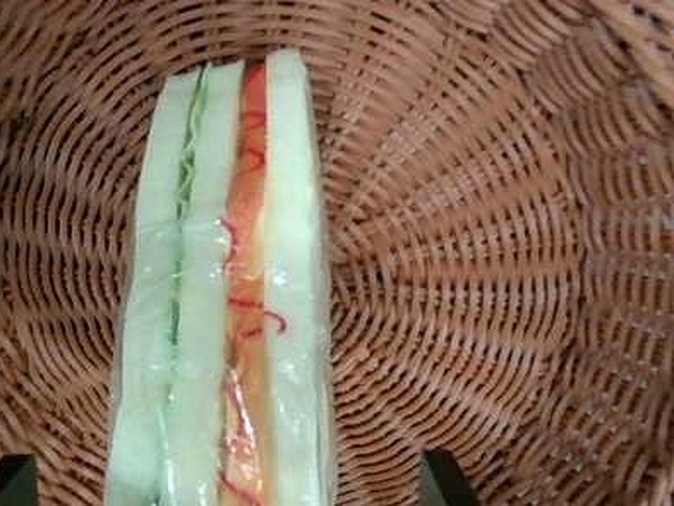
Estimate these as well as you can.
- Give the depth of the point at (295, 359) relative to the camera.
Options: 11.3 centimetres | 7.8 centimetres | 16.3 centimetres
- 16.3 centimetres
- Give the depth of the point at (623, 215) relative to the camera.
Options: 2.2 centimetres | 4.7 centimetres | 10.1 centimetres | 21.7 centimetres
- 21.7 centimetres
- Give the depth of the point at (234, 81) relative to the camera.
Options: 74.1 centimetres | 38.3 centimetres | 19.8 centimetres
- 19.8 centimetres
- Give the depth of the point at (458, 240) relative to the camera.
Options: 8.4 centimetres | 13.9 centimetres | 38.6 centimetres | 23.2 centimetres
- 23.2 centimetres
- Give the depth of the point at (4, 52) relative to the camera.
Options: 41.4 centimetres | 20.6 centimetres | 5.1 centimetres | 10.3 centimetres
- 20.6 centimetres
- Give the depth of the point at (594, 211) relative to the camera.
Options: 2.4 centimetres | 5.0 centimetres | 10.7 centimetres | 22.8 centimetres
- 22.8 centimetres
